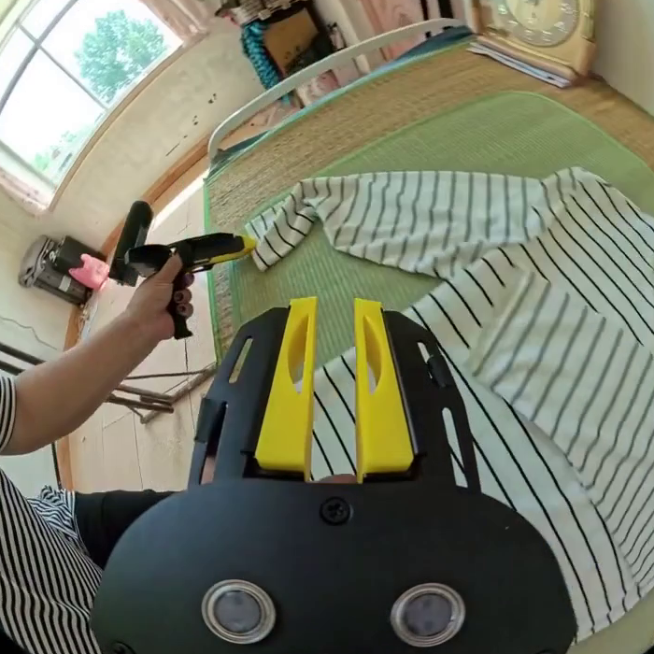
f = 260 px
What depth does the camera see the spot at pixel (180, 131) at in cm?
198.7 cm.

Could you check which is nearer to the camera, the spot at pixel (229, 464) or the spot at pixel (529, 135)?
The spot at pixel (229, 464).

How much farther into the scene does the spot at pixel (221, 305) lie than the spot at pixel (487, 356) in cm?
16.5 cm.

